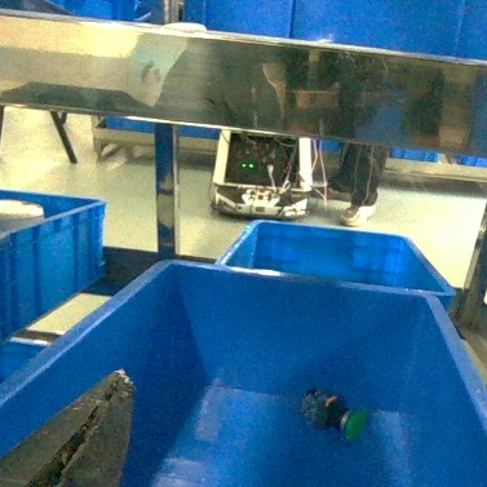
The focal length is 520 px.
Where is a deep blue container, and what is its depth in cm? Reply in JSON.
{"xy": [376, 259], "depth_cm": 110.1}
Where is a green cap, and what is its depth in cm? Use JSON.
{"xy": [354, 426], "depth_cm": 61.3}
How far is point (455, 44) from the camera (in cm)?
57.1
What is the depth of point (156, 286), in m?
0.609
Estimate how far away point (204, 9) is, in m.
0.580
